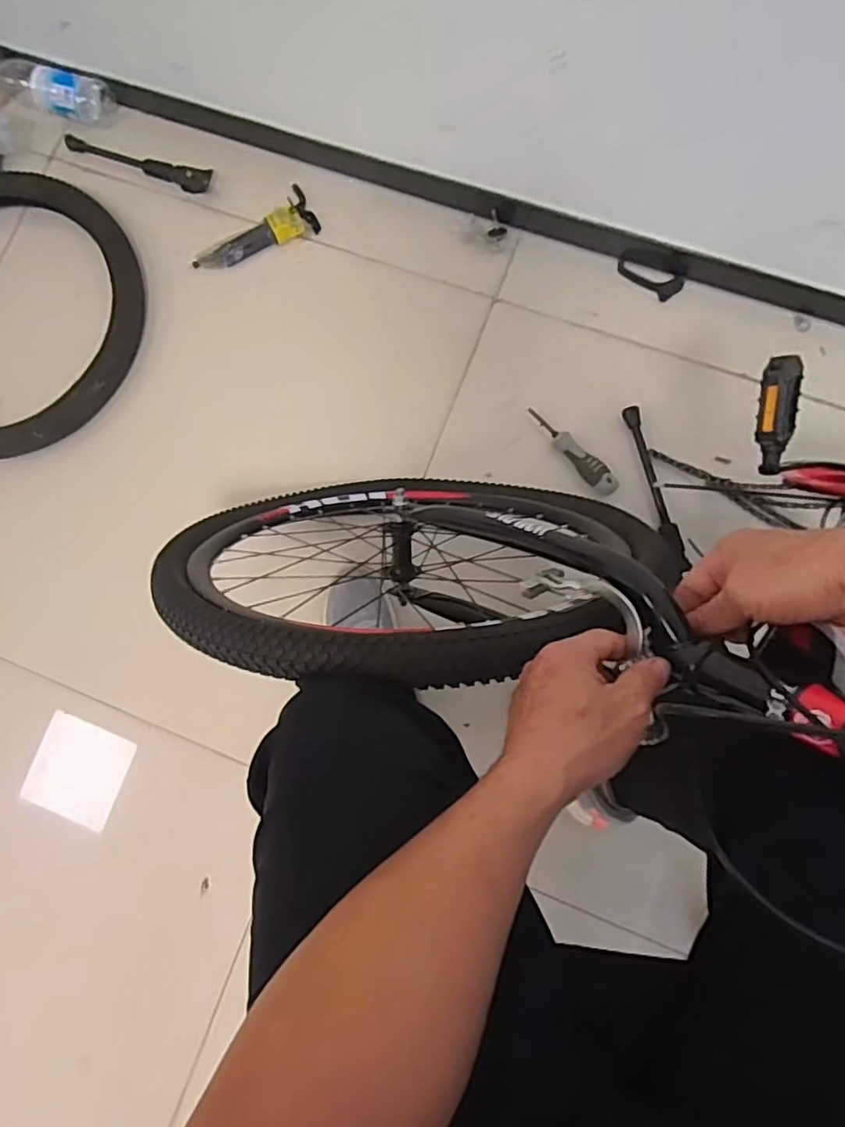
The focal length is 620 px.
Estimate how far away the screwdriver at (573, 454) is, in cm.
89.7
